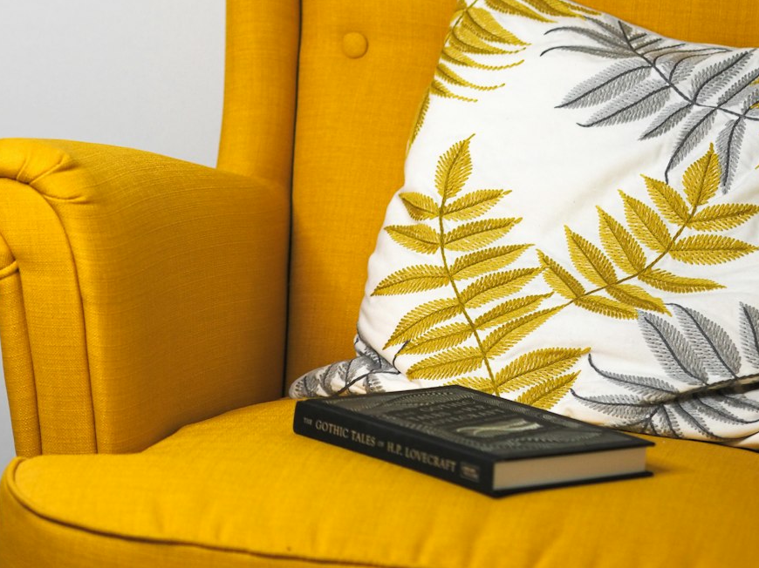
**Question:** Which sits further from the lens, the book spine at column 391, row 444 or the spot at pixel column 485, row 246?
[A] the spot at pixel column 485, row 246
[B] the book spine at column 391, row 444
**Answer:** A

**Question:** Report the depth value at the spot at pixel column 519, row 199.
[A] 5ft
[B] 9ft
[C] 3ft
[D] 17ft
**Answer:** A

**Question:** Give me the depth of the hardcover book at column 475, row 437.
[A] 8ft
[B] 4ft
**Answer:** B

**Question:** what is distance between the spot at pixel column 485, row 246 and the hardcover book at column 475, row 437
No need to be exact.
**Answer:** 1ft

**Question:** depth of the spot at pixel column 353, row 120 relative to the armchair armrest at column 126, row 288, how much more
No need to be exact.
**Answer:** 1ft

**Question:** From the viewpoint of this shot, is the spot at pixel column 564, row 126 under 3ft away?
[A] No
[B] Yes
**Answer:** A

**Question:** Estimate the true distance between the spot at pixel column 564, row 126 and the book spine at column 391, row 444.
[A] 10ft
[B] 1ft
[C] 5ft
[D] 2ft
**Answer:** B

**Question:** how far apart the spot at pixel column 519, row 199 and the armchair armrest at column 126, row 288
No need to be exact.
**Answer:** 1ft

